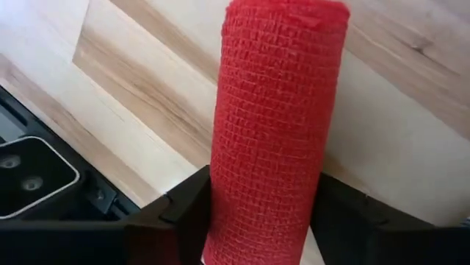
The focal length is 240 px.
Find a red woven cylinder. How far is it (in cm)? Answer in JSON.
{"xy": [272, 117], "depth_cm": 7.0}
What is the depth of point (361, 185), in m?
0.099
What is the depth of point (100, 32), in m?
0.119
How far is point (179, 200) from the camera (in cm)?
7.0
